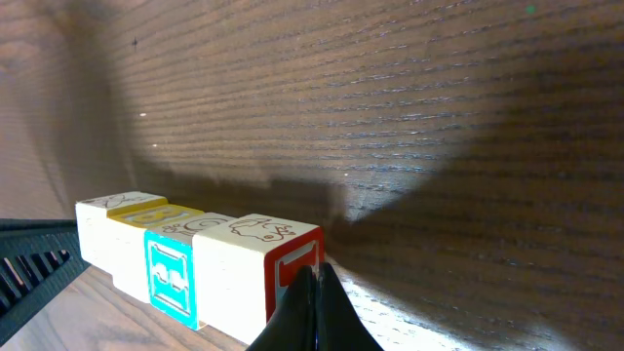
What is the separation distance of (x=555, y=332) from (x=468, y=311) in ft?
0.060

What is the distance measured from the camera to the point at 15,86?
0.262 m

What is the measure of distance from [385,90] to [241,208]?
2.84 inches

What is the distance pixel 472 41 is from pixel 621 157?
0.128ft

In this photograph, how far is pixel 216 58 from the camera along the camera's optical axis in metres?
0.124

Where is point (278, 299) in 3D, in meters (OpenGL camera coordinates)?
(-0.008, -0.034, -0.086)

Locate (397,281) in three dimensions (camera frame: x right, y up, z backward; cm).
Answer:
(2.6, -3.2, -9.3)

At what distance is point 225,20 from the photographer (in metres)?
0.119

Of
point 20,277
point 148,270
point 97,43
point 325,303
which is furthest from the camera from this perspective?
point 97,43

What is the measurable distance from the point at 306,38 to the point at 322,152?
3.7 centimetres

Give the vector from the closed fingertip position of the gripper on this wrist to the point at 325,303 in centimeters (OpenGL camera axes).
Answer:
(0.4, 0.7, 2.7)

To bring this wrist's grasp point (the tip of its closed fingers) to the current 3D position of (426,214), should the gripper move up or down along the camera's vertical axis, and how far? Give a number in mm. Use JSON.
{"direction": "up", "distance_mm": 24}

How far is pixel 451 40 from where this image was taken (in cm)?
7.7

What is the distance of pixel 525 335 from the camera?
0.251 ft

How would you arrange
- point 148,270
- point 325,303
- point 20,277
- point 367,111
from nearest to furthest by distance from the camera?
1. point 325,303
2. point 367,111
3. point 148,270
4. point 20,277

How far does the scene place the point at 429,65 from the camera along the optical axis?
0.266 feet

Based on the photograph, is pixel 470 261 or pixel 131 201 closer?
pixel 470 261

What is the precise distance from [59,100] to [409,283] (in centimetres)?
24.9

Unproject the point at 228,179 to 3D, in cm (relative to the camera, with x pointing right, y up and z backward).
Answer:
(-3.3, -0.2, -12.9)

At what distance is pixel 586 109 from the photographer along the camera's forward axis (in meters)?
0.065

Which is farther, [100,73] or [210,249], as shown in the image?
[100,73]

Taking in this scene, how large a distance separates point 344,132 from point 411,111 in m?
0.021

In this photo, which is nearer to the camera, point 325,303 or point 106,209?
point 325,303

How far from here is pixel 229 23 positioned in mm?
118

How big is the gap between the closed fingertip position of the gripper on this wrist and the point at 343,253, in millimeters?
17

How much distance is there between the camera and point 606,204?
65mm

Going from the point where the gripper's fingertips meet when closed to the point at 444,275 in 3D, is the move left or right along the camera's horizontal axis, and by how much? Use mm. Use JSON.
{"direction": "right", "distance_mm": 37}
